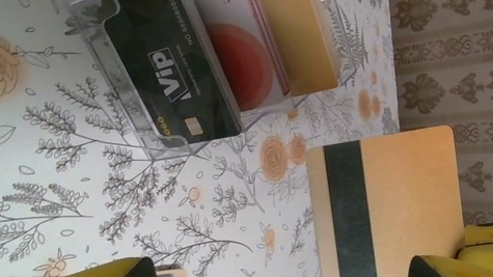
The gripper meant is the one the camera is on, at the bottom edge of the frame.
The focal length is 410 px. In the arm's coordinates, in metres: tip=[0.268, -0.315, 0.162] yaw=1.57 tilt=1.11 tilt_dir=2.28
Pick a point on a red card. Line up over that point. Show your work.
Red card: pixel (241, 33)
Going straight down, the gripper lands at: (0, 241)
Offset right in the image ~ 0.078 m
Offset up in the image ~ 0.104 m
Image right, in the arm's axes = (cos(yaw), sin(yaw)) = (cos(1.57), sin(1.57)) = (0.001, 1.000)
Image up, in the arm's axes = (-sin(yaw), cos(yaw)) = (-1.000, 0.001)
Move = offset right * image right + offset up * image up = 0.078 * (0.001, 1.000) + 0.104 * (-1.000, 0.001) = (-0.104, 0.078) m
Goal = tip + move = (0.268, -0.315) + (-0.104, 0.078) = (0.164, -0.237) m
Length of the move = sqrt((-0.104)**2 + 0.078**2) = 0.130 m
Lined up to begin with (within 0.02 m)? 0.130 >= 0.02, so no
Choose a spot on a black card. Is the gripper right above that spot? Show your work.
Black card: pixel (172, 68)
Going straight down, the gripper lands at: (0, 241)
Offset right in the image ~ 0.062 m
Offset up in the image ~ 0.087 m
Image right, in the arm's axes = (cos(yaw), sin(yaw)) = (cos(1.57), sin(1.57)) = (0.001, 1.000)
Image up, in the arm's axes = (-sin(yaw), cos(yaw)) = (-1.000, 0.001)
Move = offset right * image right + offset up * image up = 0.062 * (0.001, 1.000) + 0.087 * (-1.000, 0.001) = (-0.087, 0.062) m
Goal = tip + move = (0.268, -0.315) + (-0.087, 0.062) = (0.181, -0.253) m
Length of the move = sqrt((-0.087)**2 + 0.062**2) = 0.107 m
Lined up (within 0.02 m)? 0.107 >= 0.02, so no
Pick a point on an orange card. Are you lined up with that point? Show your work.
Orange card: pixel (292, 14)
Going straight down, the gripper lands at: (0, 241)
Offset right in the image ~ 0.096 m
Offset up in the image ~ 0.116 m
Image right, in the arm's axes = (cos(yaw), sin(yaw)) = (cos(1.57), sin(1.57)) = (0.001, 1.000)
Image up, in the arm's axes = (-sin(yaw), cos(yaw)) = (-1.000, 0.001)
Move = offset right * image right + offset up * image up = 0.096 * (0.001, 1.000) + 0.116 * (-1.000, 0.001) = (-0.116, 0.096) m
Goal = tip + move = (0.268, -0.315) + (-0.116, 0.096) = (0.152, -0.219) m
Length of the move = sqrt((-0.116)**2 + 0.096**2) = 0.151 m
Lined up (within 0.02 m)? 0.151 >= 0.02, so no
